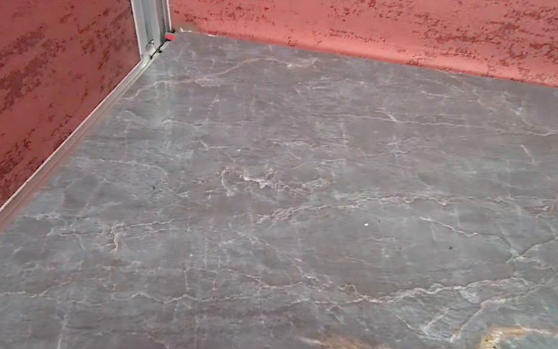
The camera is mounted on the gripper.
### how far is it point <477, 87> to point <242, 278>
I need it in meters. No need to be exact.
Roughly 0.30 m in a straight line.

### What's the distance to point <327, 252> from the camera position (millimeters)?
Roughly 258 mm from the viewpoint.

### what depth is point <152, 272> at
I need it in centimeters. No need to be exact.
The camera is 24 cm from point <152, 272>.

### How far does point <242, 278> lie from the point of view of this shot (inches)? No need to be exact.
9 in or so.

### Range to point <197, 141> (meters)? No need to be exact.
Approximately 0.33 m.

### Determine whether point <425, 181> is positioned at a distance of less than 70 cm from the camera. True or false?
true

